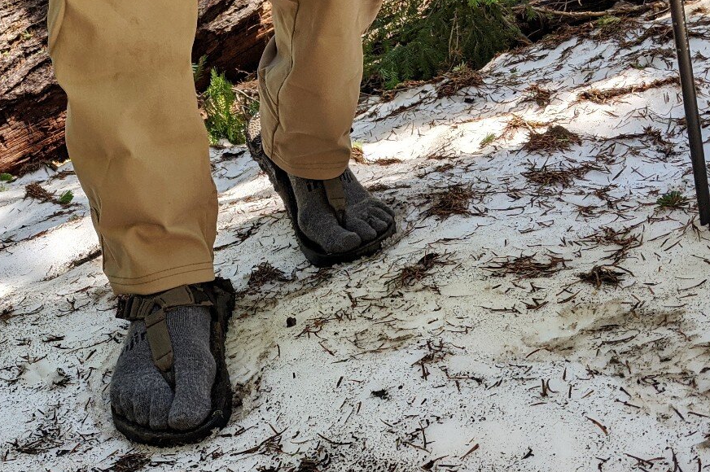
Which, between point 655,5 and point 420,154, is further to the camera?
point 655,5

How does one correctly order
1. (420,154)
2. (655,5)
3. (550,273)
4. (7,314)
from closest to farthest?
(550,273) → (7,314) → (420,154) → (655,5)

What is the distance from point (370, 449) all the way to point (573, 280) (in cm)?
84

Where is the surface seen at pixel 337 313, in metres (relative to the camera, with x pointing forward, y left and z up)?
(2.68, 0.05, -0.23)

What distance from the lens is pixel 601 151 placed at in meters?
3.43

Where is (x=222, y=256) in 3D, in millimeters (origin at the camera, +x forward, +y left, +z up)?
(3345, 487, -77)

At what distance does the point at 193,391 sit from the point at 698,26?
122 inches

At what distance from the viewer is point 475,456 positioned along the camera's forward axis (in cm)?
201

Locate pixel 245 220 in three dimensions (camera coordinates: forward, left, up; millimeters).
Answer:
(3636, 437, 62)

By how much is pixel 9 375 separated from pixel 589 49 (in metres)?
3.06

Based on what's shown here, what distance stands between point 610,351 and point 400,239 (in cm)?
99

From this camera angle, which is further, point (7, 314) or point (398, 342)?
point (7, 314)

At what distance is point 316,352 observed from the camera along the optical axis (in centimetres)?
251

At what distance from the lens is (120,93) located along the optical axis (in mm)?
2308

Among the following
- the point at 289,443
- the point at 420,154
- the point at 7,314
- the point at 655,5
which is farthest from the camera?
the point at 655,5

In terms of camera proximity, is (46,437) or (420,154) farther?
(420,154)

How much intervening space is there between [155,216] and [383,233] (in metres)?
0.86

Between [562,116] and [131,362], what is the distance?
214 cm

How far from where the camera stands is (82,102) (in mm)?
2300

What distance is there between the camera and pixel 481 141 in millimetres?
3811

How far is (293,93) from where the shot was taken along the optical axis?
292cm

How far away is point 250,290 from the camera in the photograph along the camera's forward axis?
302 cm

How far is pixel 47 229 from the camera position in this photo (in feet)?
13.2
